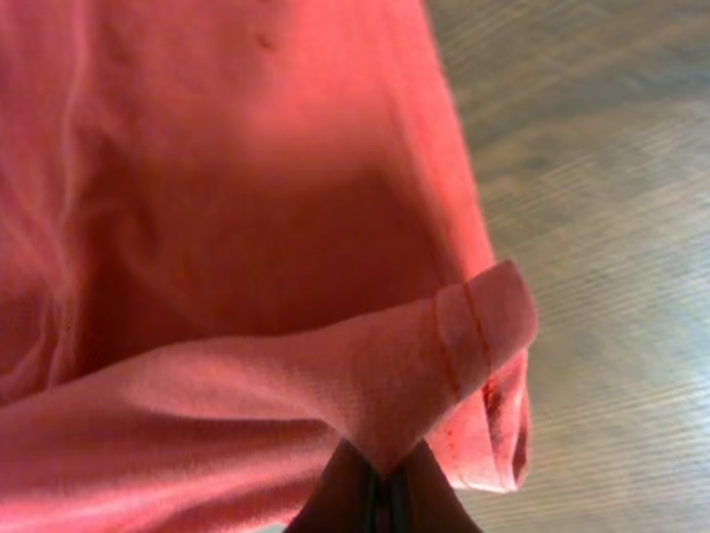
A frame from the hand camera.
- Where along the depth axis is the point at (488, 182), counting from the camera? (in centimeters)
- 12.3 cm.
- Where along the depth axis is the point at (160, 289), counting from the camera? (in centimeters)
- 16.9 cm.
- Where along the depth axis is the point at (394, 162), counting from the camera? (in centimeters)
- 13.1 cm.
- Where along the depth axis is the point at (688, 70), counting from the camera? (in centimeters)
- 10.2 cm.
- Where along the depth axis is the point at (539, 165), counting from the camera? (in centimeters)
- 11.7 cm.
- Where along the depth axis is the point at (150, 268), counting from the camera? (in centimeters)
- 16.9 cm.
